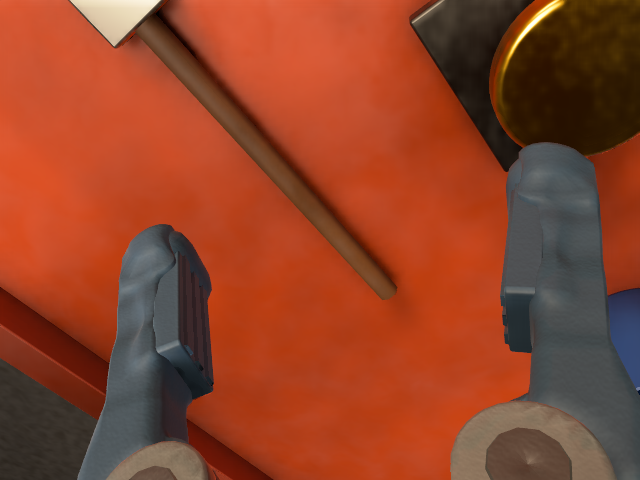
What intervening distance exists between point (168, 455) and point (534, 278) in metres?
0.06

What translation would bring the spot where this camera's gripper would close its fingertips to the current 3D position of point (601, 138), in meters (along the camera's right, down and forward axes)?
(0.126, -0.043, 0.119)

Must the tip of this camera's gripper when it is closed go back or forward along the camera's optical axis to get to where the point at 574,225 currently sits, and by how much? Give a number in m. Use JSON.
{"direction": "back", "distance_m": 0.032}

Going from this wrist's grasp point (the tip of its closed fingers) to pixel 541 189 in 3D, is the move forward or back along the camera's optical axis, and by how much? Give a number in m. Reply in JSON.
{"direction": "back", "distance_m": 0.026}

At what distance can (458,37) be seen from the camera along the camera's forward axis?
0.27 metres

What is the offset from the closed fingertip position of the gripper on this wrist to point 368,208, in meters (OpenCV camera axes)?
(0.027, -0.017, 0.231)

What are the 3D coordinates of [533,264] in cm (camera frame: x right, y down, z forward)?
(3.5, 0.4, 8.5)

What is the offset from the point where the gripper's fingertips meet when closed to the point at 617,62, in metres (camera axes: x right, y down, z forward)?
(0.121, -0.072, 0.098)

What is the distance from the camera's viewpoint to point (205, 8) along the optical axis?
28.4 cm

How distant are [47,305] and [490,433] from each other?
0.46 meters

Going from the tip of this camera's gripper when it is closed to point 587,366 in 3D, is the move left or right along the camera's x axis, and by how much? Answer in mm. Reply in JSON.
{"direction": "right", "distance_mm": 30}

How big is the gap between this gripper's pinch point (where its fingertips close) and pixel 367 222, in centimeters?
23.9

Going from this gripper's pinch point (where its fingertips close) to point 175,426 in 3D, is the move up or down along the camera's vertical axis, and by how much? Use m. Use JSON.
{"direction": "down", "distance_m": 0.036}

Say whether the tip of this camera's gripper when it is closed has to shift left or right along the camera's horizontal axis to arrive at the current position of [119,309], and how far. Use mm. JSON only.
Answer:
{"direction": "left", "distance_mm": 48}

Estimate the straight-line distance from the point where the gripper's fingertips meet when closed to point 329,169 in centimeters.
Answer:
21.9

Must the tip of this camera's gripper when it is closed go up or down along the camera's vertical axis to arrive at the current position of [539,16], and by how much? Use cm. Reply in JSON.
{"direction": "up", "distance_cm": 8.8}

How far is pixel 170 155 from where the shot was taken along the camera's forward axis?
343mm

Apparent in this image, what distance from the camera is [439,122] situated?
12.27 inches

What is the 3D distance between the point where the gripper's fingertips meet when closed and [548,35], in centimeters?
15.4
